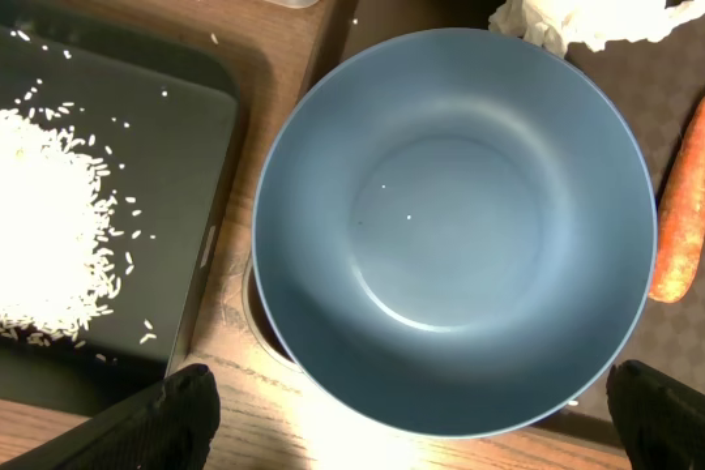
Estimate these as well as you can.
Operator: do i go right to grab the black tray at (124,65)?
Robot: No.
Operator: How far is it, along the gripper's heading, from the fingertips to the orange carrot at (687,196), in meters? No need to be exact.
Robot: Around 0.16 m.
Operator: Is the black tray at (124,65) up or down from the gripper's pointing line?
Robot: Up.
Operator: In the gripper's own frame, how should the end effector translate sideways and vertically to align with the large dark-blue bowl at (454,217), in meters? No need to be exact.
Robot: Right by 0.03 m, down by 0.03 m.
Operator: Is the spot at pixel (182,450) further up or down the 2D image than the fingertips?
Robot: Down.
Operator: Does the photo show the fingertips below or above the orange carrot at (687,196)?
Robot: Below.
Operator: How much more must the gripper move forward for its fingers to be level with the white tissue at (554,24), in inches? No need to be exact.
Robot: Around 8 in.
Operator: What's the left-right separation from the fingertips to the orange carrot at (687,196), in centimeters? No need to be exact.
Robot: Right by 16 cm.
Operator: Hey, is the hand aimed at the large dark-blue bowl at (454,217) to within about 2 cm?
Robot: No.
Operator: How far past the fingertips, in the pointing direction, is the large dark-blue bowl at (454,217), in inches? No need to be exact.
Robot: Around 6 in.
